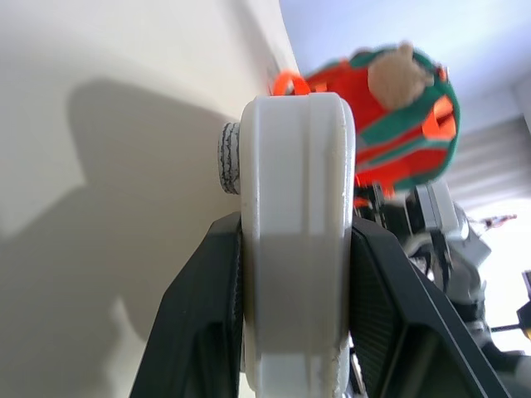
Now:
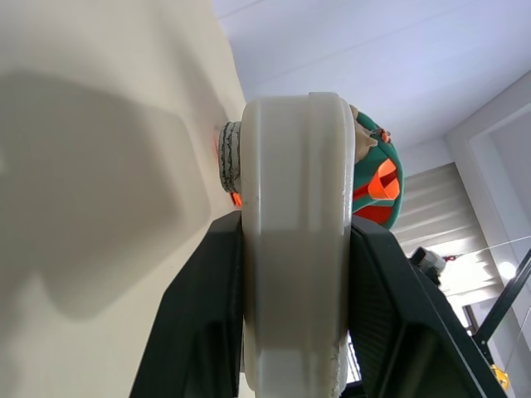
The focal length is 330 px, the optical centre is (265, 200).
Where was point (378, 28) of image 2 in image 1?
out of view
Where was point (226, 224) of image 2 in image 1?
on the gripper
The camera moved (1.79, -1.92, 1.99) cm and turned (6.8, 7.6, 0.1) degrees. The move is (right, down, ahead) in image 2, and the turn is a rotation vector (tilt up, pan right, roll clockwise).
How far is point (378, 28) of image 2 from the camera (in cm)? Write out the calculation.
Match in image 1: out of view, so can't triangulate
Estimated depth ≈ 90.2 cm
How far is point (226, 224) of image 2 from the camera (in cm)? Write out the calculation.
Match in image 1: it moves with the camera, so can't triangulate
Estimated depth ≈ 7.9 cm
